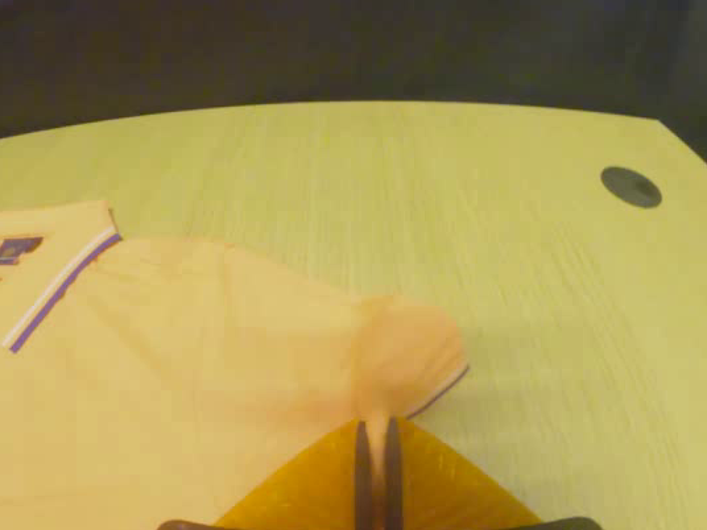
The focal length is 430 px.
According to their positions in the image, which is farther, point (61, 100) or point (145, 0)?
point (61, 100)

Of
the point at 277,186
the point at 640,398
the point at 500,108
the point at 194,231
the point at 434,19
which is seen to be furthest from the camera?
the point at 500,108

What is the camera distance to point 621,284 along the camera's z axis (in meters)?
0.20

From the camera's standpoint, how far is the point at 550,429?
15.0 cm

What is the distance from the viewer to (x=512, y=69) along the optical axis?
34.0 cm

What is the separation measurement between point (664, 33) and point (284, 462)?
521 mm

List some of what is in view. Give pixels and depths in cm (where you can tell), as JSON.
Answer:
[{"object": "collar label", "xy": [13, 249], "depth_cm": 21.4}, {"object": "shirt", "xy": [108, 390], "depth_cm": 16.4}, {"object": "sleeve", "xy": [409, 351]}, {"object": "counter", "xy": [583, 311], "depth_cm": 19.1}]

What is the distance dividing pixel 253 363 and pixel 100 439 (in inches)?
3.34

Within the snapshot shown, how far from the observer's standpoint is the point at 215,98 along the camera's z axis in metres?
0.35

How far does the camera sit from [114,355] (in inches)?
6.99

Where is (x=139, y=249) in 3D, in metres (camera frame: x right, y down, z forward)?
(-0.126, -0.009, 0.226)

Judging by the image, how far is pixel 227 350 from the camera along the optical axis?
0.18 metres

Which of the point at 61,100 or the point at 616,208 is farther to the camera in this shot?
the point at 61,100

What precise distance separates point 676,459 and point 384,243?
0.652 feet

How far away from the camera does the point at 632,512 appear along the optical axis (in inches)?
4.58

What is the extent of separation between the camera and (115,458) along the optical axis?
14.2 cm

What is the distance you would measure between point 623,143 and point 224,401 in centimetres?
38.4

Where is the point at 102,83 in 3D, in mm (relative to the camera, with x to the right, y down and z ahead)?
(-253, -198, 326)
